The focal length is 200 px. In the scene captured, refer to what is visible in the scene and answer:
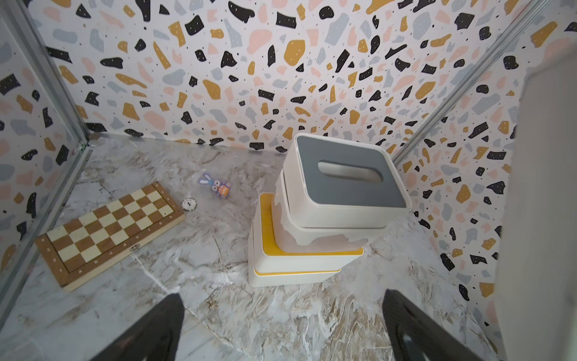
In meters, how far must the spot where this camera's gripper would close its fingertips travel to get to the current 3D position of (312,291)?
0.47

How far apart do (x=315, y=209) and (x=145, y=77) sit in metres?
0.54

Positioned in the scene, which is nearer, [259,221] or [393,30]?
[259,221]

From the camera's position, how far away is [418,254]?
693 mm

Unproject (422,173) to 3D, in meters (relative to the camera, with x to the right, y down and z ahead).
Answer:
(0.569, -0.058, 0.840)

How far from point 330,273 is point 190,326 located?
0.31 meters

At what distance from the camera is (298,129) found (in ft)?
2.45

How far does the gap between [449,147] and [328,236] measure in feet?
2.39

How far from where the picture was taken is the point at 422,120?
81.3 centimetres

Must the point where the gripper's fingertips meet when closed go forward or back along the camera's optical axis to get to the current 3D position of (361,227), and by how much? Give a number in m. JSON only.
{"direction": "forward", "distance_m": 0.222}

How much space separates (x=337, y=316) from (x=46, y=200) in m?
0.74

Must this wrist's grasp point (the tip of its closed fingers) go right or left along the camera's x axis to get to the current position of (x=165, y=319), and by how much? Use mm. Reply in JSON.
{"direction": "left", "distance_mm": 48}

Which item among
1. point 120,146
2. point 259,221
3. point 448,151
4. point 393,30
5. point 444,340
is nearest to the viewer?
point 444,340

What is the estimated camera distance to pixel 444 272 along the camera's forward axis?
68.2 centimetres

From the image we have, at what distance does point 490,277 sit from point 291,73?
85.4cm

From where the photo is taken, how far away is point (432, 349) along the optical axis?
0.209 ft

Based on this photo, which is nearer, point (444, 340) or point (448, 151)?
point (444, 340)

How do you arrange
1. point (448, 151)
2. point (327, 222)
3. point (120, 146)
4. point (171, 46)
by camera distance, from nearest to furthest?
point (327, 222) → point (171, 46) → point (120, 146) → point (448, 151)

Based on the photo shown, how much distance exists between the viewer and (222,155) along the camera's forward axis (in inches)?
27.57

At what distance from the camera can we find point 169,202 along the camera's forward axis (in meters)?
0.52

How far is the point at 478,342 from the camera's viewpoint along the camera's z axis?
0.57 m

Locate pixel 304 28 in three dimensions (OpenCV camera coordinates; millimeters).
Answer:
(48, -376, 508)

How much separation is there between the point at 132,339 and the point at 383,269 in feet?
2.23

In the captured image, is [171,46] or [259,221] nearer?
[259,221]

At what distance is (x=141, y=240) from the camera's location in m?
0.45

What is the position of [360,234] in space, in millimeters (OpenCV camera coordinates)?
(121, 70, 328)

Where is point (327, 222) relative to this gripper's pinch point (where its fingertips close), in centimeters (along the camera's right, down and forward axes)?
(5.8, -0.5, 18.9)
